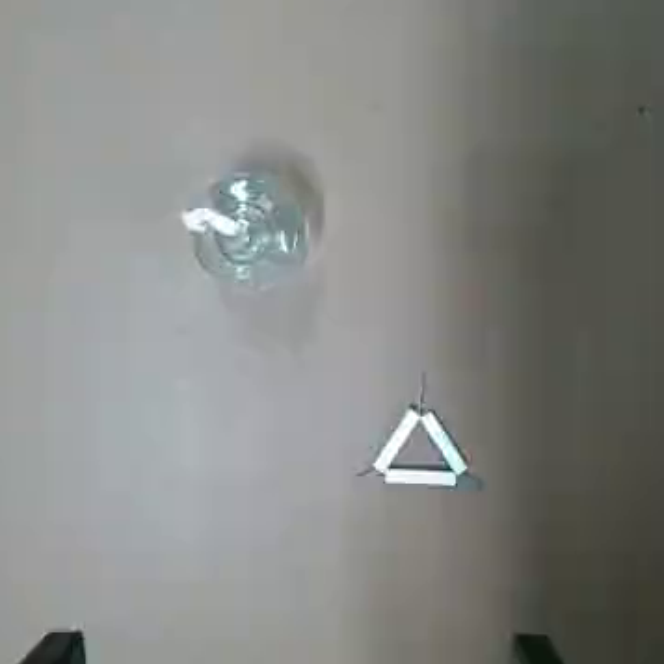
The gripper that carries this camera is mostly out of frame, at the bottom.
Relative to my gripper, is the triangle seen at (419,451) on the left or the right?
right
How much more must the gripper move forward for its fingers to be level with the triangle seen at (419,451)?
42.1 centimeters
